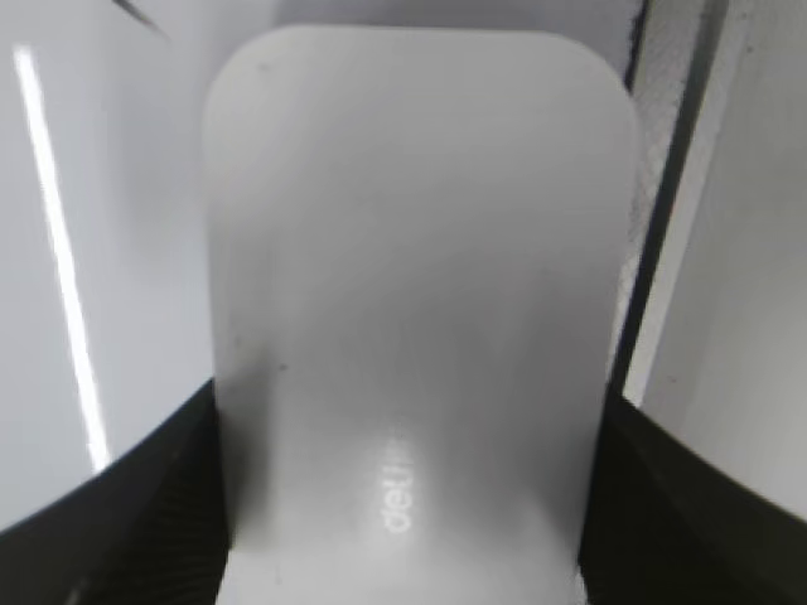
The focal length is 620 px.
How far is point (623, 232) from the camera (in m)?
0.088
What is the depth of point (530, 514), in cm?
10.0
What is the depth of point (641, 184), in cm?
11.9
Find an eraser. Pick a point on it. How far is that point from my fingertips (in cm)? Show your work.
Where the fingertips would meet: at (400, 409), depth ≈ 12.1 cm
Eraser: at (416, 289), depth ≈ 8.9 cm
Ahead = object depth − fingertip depth = 8.9 − 12.1 = -3.2 cm
Right of the fingertips ≈ 0.3 cm
Down from the fingertips ≈ -2.4 cm
Total distance = √(ahead² + right² + down²) = √((-3.2)² + 0.3² + (-2.4)²) = 4.0 cm
